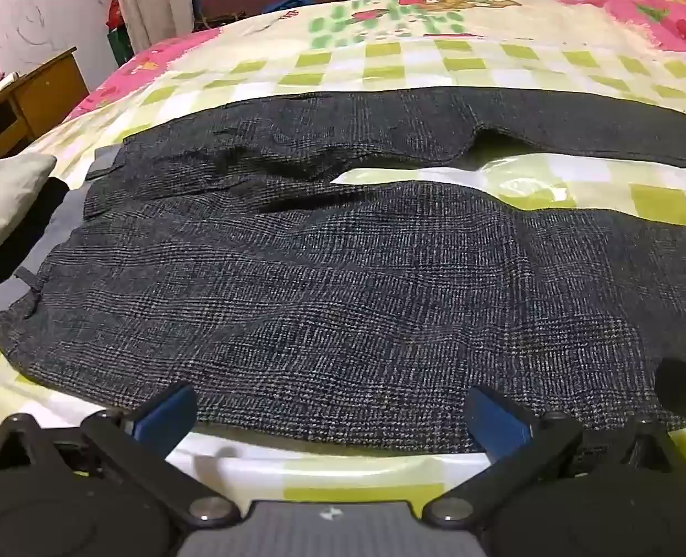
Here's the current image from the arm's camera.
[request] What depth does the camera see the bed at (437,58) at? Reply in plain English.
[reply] The camera is separated from the bed at (437,58) by 499 millimeters.
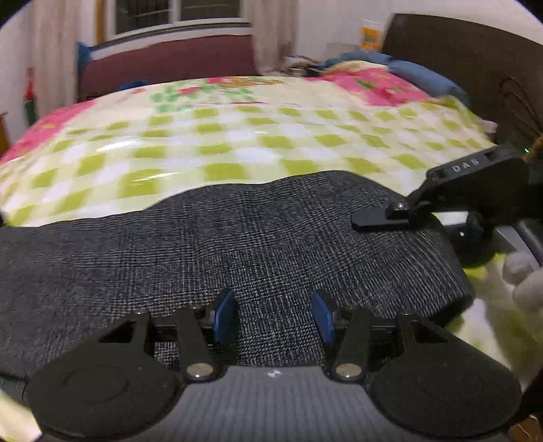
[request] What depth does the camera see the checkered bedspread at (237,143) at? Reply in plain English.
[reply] The camera is separated from the checkered bedspread at (237,143) by 404 millimeters.
